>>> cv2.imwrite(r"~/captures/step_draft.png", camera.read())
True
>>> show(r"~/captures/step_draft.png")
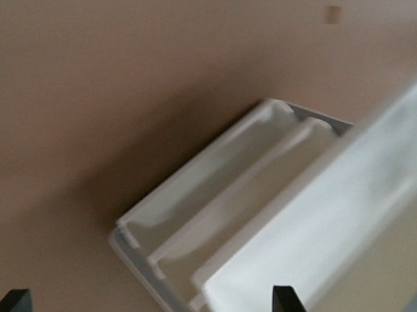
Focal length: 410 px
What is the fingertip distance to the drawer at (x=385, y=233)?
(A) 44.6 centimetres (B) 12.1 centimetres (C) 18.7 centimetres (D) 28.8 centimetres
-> (D)
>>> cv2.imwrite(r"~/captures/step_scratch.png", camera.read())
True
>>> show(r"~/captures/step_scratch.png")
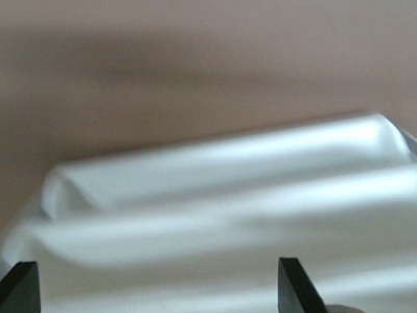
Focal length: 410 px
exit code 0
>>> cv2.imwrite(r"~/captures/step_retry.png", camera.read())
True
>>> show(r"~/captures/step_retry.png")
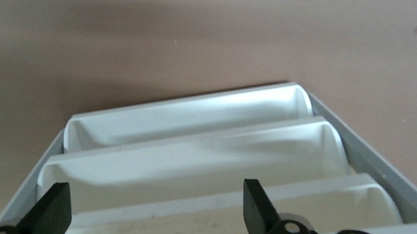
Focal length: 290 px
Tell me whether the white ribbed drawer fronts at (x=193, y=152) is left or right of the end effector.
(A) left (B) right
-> (B)
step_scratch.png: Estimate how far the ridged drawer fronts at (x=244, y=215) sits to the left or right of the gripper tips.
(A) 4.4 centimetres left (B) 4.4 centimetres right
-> (B)
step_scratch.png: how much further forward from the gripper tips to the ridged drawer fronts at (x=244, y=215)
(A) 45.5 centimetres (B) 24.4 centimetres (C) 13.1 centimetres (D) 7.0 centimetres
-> (D)
